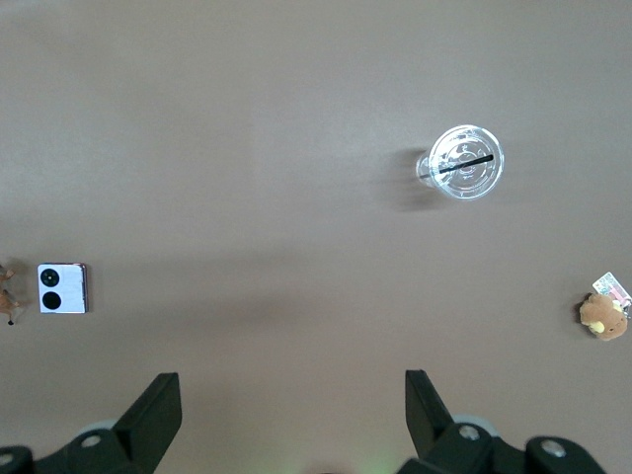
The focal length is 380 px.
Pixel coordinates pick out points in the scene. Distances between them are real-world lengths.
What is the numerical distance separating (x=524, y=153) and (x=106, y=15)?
2.329ft

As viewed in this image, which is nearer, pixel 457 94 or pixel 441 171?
pixel 441 171

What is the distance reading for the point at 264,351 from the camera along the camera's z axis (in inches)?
26.57

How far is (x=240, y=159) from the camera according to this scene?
2.067ft

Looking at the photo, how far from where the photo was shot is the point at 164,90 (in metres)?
0.616

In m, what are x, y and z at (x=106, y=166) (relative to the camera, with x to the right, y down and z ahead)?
(-0.355, -0.121, 0.634)

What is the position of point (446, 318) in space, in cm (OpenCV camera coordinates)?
(22.3, 13.9, 66.2)

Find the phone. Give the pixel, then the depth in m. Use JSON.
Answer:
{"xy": [61, 287], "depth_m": 0.644}

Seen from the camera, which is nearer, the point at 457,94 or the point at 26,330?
the point at 457,94

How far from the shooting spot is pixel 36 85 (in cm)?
61.7

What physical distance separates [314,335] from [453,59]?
51.0 cm

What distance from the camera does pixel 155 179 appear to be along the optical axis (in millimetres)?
636

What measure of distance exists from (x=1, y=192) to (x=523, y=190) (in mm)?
879

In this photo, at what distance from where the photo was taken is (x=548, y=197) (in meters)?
0.632

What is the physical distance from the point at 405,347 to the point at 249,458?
35.7 centimetres

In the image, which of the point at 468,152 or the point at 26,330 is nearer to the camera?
the point at 468,152

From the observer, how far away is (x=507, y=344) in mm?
668

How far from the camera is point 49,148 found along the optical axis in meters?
0.631
